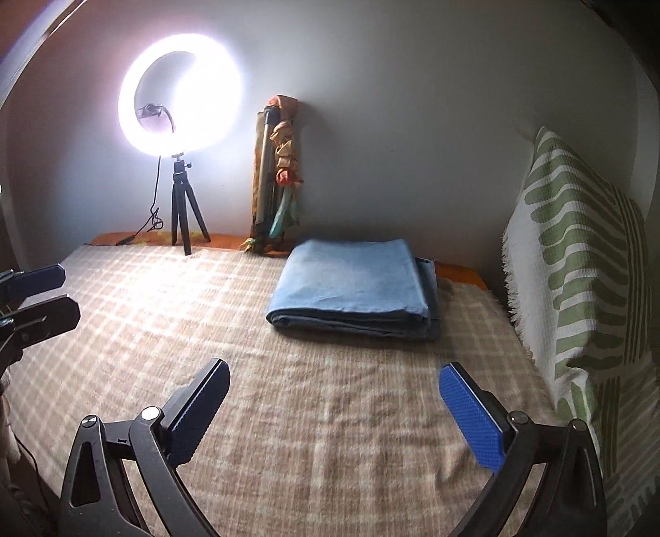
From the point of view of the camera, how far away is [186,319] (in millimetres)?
347

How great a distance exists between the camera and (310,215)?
557mm

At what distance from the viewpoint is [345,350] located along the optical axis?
351 millimetres

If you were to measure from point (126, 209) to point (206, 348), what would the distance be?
50.1 cm

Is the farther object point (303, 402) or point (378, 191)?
point (378, 191)

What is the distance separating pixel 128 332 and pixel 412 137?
63.5 centimetres

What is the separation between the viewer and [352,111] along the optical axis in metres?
0.426

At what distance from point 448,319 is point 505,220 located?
0.341 m

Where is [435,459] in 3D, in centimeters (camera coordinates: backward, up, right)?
(-22.7, -21.0, 12.1)

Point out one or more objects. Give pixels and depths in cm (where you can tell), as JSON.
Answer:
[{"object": "green-patterned pillow", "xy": [578, 269]}, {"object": "pants", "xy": [351, 285], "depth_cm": 39.9}, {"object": "lit ring light", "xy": [180, 93]}, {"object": "small tripod", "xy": [183, 215], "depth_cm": 46.0}]

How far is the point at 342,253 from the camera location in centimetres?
47.7

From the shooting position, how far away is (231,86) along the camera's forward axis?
36.8cm

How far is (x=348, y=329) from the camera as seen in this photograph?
36.0 cm

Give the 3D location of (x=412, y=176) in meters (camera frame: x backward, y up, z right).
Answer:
(-0.500, 0.226, 0.173)

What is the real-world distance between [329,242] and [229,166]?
274 millimetres

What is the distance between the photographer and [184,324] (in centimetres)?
33.8

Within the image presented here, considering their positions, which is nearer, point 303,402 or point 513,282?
point 303,402

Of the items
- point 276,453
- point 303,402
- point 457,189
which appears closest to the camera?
point 276,453
